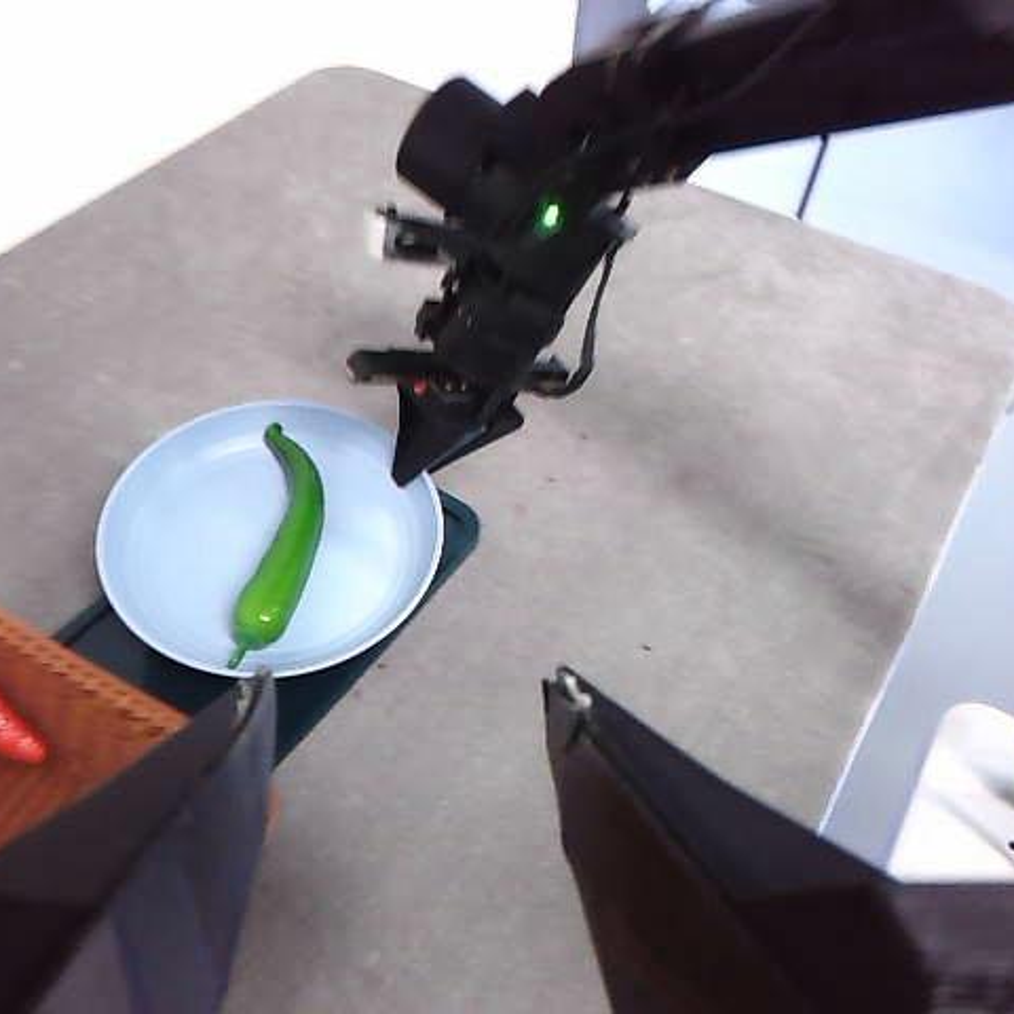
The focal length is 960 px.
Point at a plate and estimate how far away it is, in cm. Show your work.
Position in the image: (193, 512)
Edge pixels: (98, 539), (440, 539)
Size in pixels = 440 - 98 = 342 px
Physical size ≈ 21.3 cm
Depth = focal length · physical size / size in pixels = 960 · 21.3 / 342 = 59.8 cm
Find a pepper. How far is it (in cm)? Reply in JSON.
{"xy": [267, 601], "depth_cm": 57.0}
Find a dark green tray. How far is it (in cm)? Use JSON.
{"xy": [94, 632], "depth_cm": 58.7}
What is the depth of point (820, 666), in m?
0.586
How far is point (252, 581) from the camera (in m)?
0.584
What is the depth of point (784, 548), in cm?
64.6
